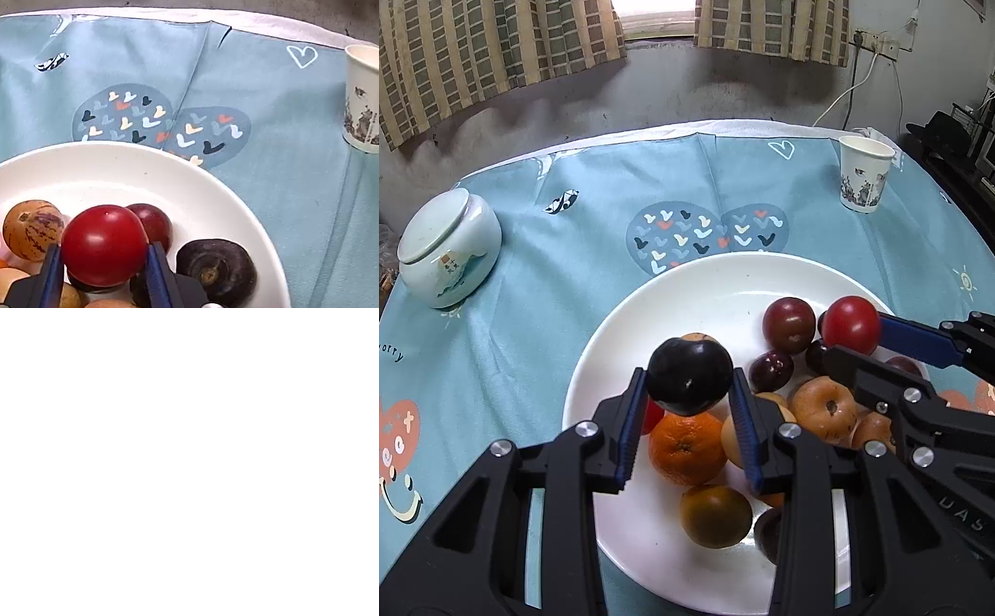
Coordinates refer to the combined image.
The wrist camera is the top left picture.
What's the depth of pixel (139, 1) in this frame? No need to be exact. Don't use digits.
nine hundred twenty-seven millimetres

Could you tell me how far apart the red tomato at (105, 245) and pixel (262, 72) really are? No need to be exact. Don't use digits.
two hundred ninety-seven millimetres

Tell me how far into the scene the red tomato at (105, 245) sits, measured from the camera. No need to be exact. Don't use digits.
one hundred two millimetres

depth check: pixel (222, 158) vs pixel (310, 225), which is farther
pixel (222, 158)

How long would a straight line from pixel (222, 158) to pixel (310, 225) be? No need to be exact. Don't use digits.
ninety-two millimetres

